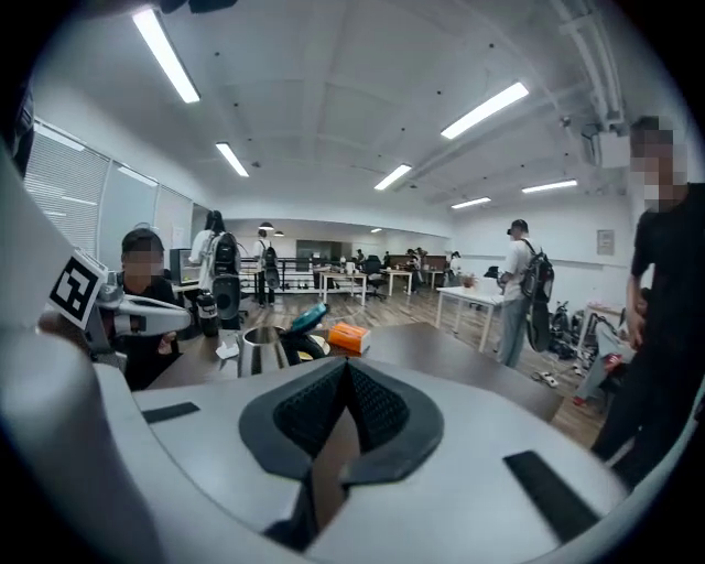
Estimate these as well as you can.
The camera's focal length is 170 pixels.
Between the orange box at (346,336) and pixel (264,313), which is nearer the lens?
The orange box at (346,336), I think.
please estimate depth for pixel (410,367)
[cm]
45.6 cm.
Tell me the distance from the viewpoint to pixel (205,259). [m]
Maybe 1.104 m.
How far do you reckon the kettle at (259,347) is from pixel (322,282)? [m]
Close to 3.969 m.
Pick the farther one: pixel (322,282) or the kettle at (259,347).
I'd go with pixel (322,282).
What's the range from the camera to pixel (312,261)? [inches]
That's 179.9 in.
